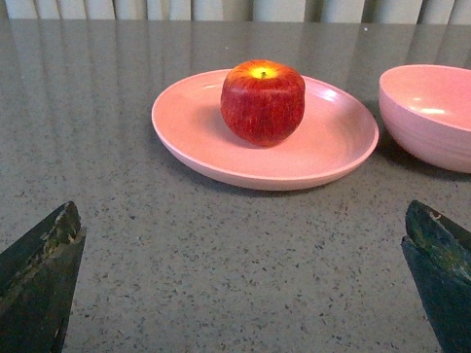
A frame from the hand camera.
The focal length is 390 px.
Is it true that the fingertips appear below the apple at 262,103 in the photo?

Yes

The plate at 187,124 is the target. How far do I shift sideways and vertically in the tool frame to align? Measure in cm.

Left by 2.1 cm, then down by 11.2 cm

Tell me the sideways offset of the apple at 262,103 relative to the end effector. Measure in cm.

Right by 3.9 cm

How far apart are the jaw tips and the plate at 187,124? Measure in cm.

26.3 cm

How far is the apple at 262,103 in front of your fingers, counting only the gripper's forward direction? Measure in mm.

194 mm

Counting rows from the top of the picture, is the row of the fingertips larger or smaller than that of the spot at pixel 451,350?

Smaller

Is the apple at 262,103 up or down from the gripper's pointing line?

Down

